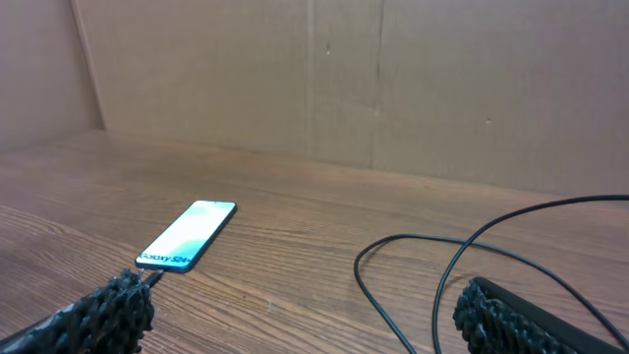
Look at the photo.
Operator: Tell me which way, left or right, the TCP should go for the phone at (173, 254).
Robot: Left
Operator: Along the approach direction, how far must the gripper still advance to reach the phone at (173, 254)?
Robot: About 0.250 m
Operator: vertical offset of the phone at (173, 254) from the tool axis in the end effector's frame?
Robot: 0.185 m down
